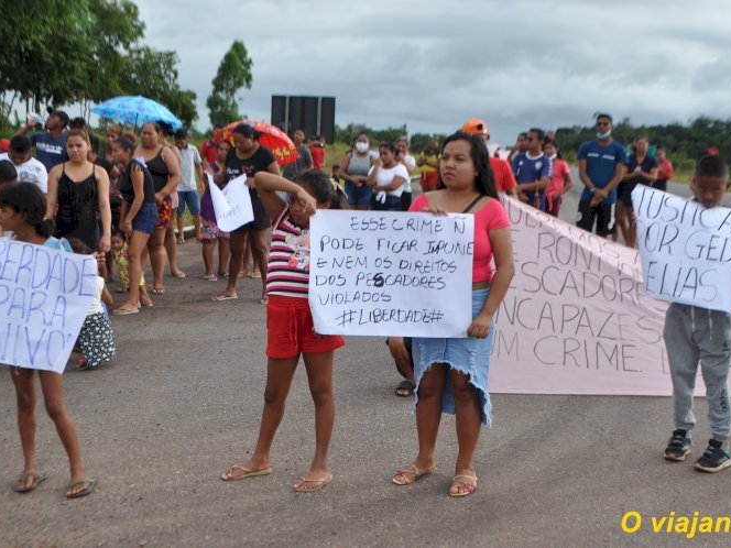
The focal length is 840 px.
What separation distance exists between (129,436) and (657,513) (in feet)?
9.74

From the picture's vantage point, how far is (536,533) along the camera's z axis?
3824mm

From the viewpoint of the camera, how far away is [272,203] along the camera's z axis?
13.8ft

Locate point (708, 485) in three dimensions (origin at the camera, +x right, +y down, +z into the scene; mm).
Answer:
(1821, 1125, 4462)

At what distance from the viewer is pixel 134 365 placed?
671cm

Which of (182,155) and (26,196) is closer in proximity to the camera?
(26,196)

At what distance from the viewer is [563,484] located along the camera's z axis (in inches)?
174

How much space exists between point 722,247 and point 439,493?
6.89 ft

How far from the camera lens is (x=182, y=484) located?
4.28m

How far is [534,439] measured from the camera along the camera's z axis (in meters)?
5.11

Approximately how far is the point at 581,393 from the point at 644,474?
4.84 feet

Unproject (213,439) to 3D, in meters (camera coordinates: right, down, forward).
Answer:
(-0.90, 0.98, 4.98)

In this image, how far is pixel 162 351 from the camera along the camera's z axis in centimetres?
718

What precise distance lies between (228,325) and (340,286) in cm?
426

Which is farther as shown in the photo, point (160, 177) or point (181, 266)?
point (181, 266)

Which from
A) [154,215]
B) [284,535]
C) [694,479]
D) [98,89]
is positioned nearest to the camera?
[284,535]

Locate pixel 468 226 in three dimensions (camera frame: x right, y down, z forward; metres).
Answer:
(0.50, -0.23, 4.11)

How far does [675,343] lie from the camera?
4.88 metres

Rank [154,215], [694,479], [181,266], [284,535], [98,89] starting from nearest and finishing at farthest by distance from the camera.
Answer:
[284,535] → [694,479] → [154,215] → [181,266] → [98,89]

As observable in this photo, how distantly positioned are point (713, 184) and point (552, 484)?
6.27 ft

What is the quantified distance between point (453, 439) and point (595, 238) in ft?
7.67

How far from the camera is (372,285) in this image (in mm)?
4254

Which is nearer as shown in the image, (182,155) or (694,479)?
(694,479)
